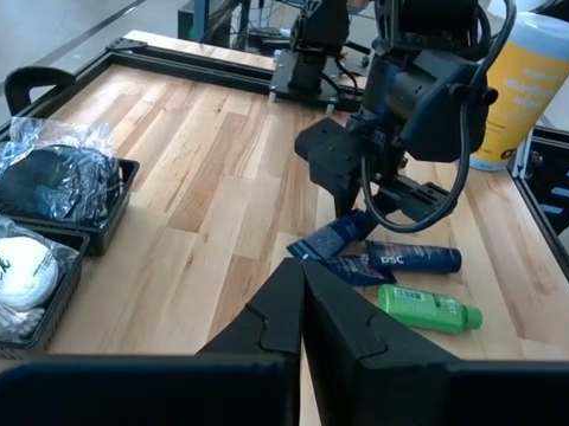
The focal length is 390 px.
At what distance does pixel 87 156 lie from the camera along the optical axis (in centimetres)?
39.9

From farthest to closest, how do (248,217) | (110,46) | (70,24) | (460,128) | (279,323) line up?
(70,24), (110,46), (248,217), (460,128), (279,323)

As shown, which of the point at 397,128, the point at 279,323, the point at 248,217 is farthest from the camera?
the point at 248,217

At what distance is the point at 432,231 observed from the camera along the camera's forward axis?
1.702ft

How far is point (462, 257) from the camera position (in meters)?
0.49

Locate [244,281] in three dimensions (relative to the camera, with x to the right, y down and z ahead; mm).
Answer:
(-42, 72, 402)

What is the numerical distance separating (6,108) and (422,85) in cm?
255.1

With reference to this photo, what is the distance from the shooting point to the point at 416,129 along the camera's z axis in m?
0.32

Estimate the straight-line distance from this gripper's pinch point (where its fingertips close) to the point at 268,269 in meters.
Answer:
0.31

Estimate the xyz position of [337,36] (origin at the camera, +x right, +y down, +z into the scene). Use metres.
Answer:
(0.087, -0.296, 0.646)

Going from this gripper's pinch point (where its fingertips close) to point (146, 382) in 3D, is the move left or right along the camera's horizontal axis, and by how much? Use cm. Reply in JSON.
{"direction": "left", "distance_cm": 1.6}

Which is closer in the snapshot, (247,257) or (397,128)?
(397,128)

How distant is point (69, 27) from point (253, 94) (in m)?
3.26

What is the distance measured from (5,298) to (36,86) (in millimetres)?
415

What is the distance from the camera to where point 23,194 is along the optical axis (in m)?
0.37

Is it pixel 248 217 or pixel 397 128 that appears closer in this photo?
pixel 397 128

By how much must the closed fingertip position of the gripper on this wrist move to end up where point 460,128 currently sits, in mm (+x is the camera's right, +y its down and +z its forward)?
(139, -89, 209)

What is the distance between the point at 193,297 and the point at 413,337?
336 mm

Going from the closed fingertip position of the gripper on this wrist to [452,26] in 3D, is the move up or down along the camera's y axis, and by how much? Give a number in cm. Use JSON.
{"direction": "up", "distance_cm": 17.9}

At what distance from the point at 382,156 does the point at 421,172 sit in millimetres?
265

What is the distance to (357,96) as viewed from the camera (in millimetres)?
744

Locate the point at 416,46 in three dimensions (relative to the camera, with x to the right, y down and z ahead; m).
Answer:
(0.111, -0.141, 0.331)

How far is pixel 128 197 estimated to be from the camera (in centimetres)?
42.7

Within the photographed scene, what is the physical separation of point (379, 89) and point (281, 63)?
0.49 m

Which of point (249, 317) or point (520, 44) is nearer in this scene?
point (249, 317)

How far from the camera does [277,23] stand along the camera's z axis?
124.96 inches

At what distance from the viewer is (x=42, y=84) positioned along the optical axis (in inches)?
22.75
